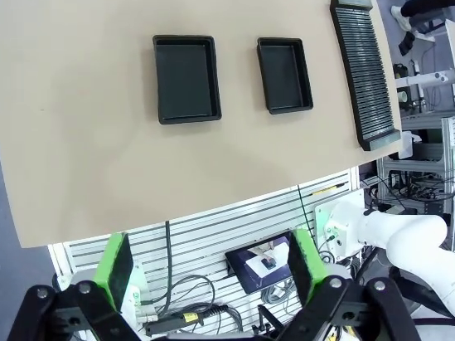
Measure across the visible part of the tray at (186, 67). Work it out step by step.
Physical size: about 12.9 cm
Edges: (157, 80), (216, 76)
Size in the image = sqrt((216 - 157)^2 + (80 - 76)^2) = 59 px
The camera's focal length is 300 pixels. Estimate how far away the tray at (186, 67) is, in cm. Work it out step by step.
Distance from the camera = focal length * physical size / size in the image = 300 * 12.9 / 59 = 65.6 cm
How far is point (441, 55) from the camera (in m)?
2.662
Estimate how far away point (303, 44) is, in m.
0.764
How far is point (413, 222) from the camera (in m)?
0.682
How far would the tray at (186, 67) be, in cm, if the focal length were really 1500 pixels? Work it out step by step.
Distance from the camera = focal length * physical size / size in the image = 1500 * 12.9 / 59 = 328.0 cm
